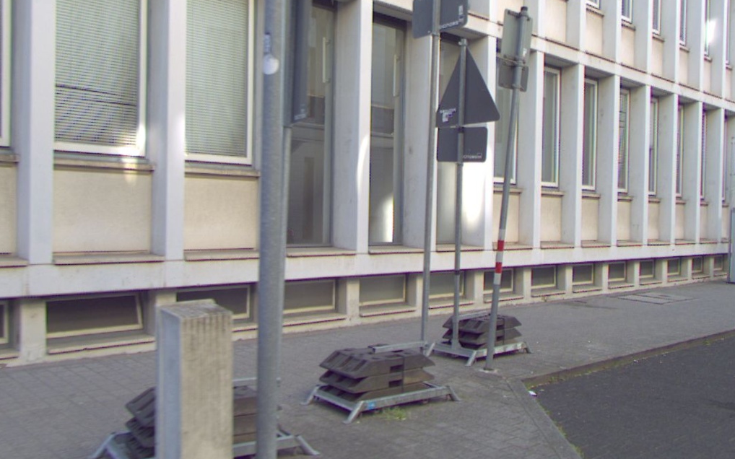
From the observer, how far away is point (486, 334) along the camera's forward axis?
711 cm

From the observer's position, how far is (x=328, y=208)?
9054 mm

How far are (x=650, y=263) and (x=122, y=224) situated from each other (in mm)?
11628

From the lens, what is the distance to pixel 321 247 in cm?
830

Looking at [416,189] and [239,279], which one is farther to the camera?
[416,189]

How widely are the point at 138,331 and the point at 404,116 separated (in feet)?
15.3

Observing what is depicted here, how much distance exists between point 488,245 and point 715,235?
9.02m

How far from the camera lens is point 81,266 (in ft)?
20.4

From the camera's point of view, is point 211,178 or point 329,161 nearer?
point 211,178

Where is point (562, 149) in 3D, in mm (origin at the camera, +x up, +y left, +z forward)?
(1303, -3298, 12454)

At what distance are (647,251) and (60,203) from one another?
1133 centimetres

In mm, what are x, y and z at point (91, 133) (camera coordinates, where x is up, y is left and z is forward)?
(877, 2607, 6594)

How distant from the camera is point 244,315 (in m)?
7.83

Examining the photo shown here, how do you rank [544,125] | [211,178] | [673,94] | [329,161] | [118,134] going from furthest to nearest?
[673,94], [544,125], [329,161], [211,178], [118,134]

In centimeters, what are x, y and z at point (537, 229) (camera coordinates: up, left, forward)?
(0, -266, 1149)

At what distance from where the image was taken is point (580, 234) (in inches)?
488

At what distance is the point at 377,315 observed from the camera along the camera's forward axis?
9.12 meters

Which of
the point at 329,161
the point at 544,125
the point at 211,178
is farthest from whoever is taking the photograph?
the point at 544,125

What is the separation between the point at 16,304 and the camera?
606 cm

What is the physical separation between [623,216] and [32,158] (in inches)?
442

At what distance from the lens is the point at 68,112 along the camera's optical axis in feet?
21.1

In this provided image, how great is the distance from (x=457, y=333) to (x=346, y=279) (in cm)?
208

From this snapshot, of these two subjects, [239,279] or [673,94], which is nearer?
[239,279]
